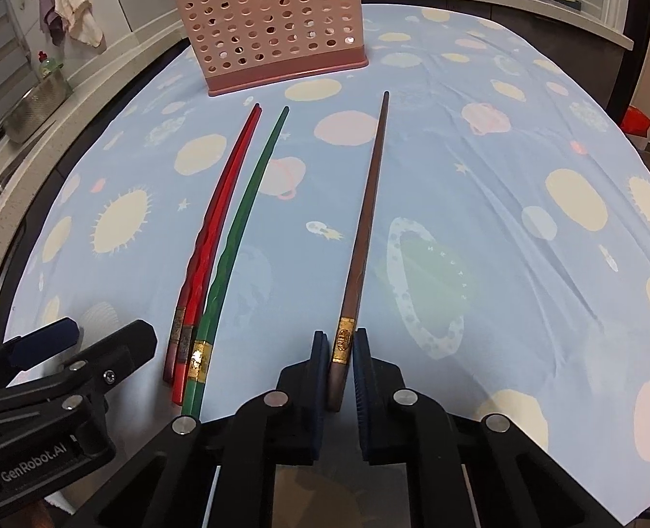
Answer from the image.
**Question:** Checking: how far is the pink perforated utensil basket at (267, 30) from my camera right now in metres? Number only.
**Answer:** 0.229

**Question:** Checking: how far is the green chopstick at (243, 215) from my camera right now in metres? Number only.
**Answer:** 0.174

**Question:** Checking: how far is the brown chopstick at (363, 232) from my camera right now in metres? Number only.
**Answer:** 0.154

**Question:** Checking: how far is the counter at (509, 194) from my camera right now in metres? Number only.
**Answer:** 0.151

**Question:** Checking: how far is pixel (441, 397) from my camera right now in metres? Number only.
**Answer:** 0.106

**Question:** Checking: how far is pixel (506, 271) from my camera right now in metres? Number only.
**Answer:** 0.128

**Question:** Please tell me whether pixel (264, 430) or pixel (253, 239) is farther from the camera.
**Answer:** pixel (253, 239)

